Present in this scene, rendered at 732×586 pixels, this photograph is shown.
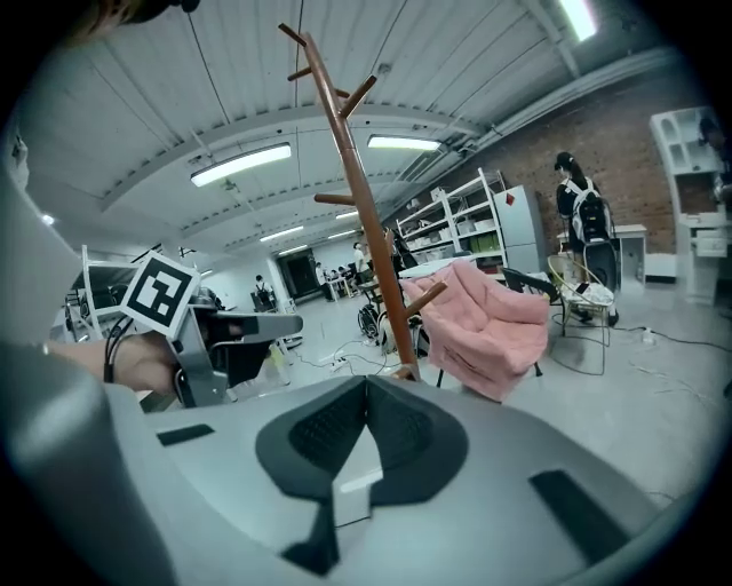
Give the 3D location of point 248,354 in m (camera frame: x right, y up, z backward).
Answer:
(-0.135, -0.074, -0.170)

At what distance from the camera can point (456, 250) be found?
3.08 meters

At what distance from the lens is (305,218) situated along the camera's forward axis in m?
4.50

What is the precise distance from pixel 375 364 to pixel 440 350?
90.8 cm

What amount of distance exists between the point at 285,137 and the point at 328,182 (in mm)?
1571

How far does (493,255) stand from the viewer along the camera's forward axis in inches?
97.29

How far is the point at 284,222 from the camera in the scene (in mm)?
4258

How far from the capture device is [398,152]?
2607 millimetres

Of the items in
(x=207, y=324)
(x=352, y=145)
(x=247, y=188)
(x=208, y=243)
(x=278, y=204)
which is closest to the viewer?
(x=207, y=324)

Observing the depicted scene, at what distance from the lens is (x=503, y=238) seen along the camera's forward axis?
84.92 inches

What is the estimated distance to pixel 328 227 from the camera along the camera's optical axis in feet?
15.21

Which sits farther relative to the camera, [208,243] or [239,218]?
[208,243]

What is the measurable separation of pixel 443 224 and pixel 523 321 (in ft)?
10.71

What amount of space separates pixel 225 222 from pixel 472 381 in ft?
13.90

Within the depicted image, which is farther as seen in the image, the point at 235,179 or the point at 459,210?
the point at 459,210

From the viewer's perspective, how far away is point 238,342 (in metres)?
0.15

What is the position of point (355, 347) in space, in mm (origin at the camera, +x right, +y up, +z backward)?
(-143, -736, -2143)
